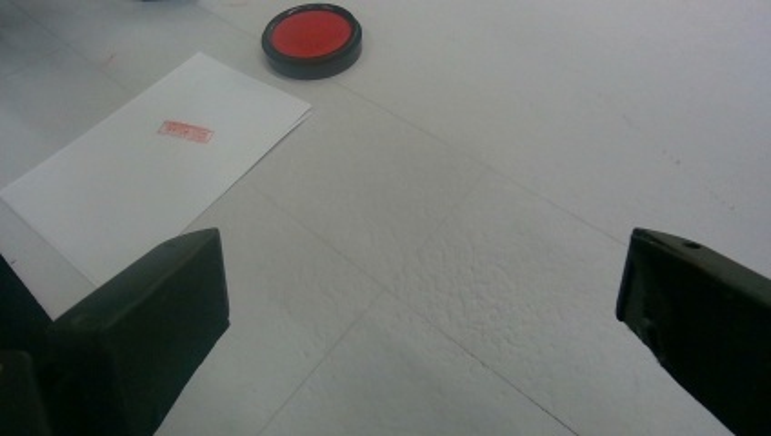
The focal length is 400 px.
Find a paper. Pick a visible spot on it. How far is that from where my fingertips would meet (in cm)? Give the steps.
Where the fingertips would meet: at (416, 240), depth ≈ 11.2 cm
Paper: at (119, 191), depth ≈ 21.8 cm
Ahead = object depth − fingertip depth = 21.8 − 11.2 = 10.6 cm
Right of the fingertips ≈ -15.6 cm
Down from the fingertips ≈ -2.1 cm
Straight-line distance = √(ahead² + right² + down²) = √(10.6² + (-15.6)² + (-2.1)²) = 19.0 cm
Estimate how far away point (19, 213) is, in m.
0.21
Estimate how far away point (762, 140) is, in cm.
22.9
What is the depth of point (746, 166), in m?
0.22
